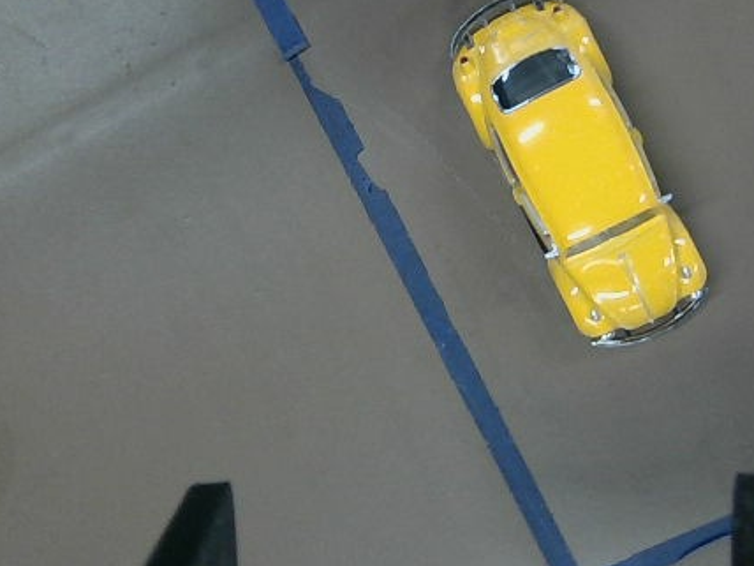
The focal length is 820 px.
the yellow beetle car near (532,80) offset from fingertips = 2.4 centimetres right; 8.5 centimetres up; 10.4 centimetres forward
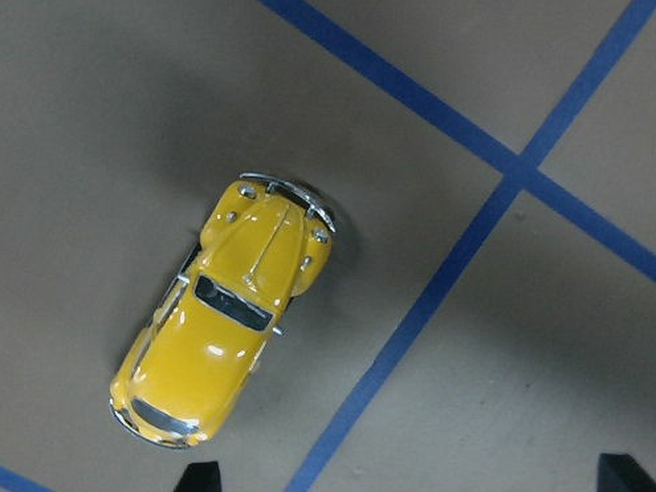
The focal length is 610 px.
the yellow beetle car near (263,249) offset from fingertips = 4.8 centimetres left; 5.1 centimetres up; 7.9 centimetres forward
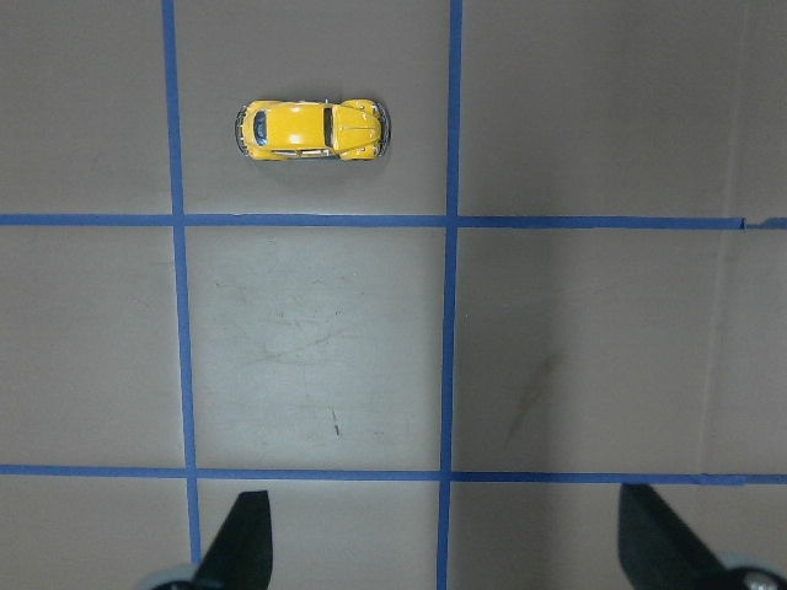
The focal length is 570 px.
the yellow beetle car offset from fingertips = 11.1 centimetres left; 15.6 centimetres up; 31.1 centimetres forward
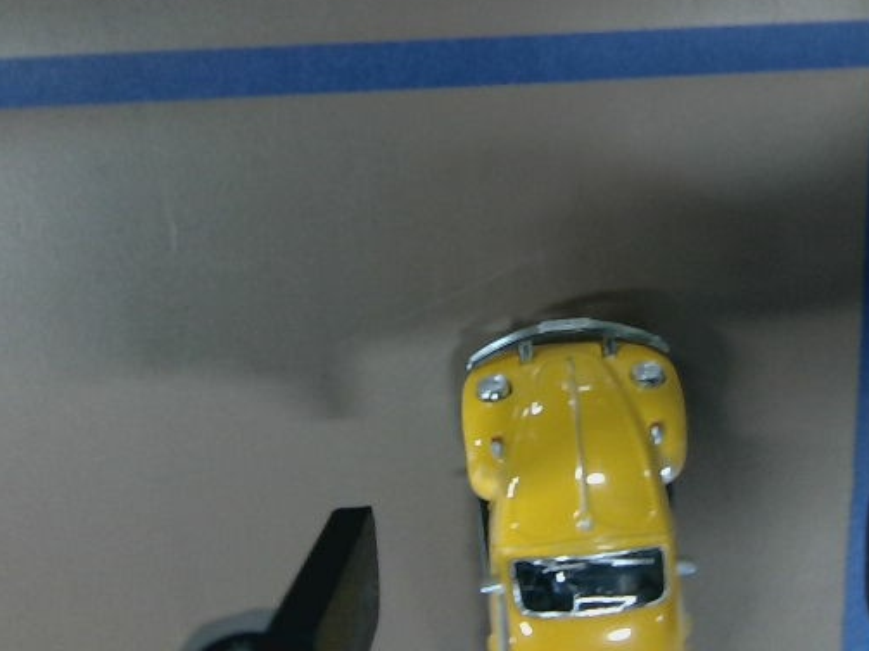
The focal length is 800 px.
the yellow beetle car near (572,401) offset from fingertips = 0.8 centimetres left; 2.3 centimetres up; 1.0 centimetres forward
